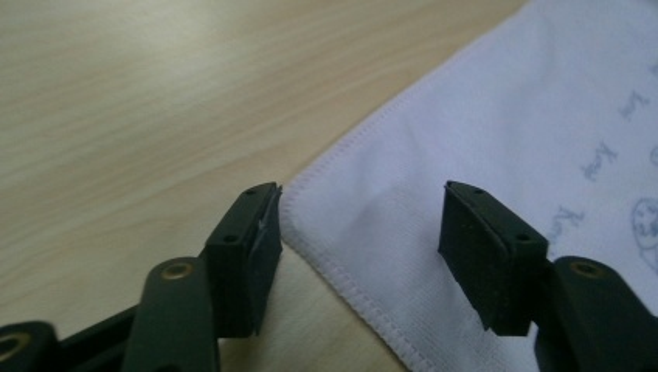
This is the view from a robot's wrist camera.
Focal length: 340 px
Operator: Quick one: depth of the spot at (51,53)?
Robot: Approximately 13.8 cm.
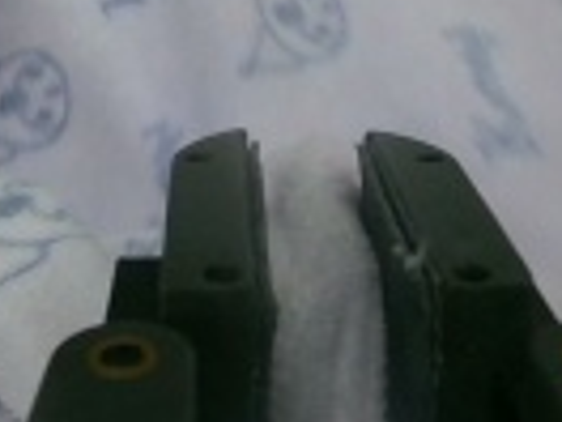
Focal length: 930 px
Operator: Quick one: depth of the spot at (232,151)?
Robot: Approximately 11.5 cm.
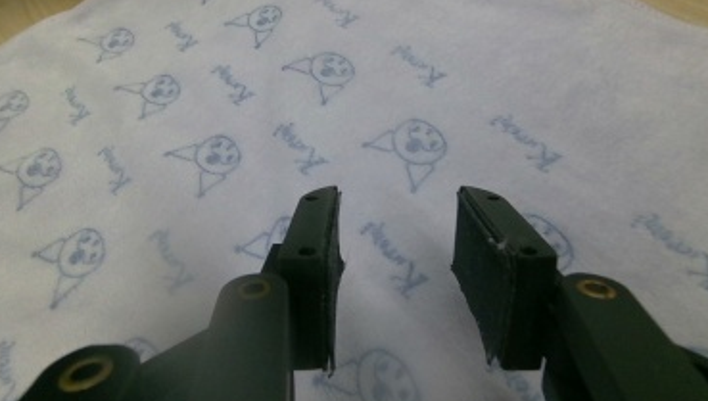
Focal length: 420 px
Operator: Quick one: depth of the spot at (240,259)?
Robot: Approximately 14.3 cm.
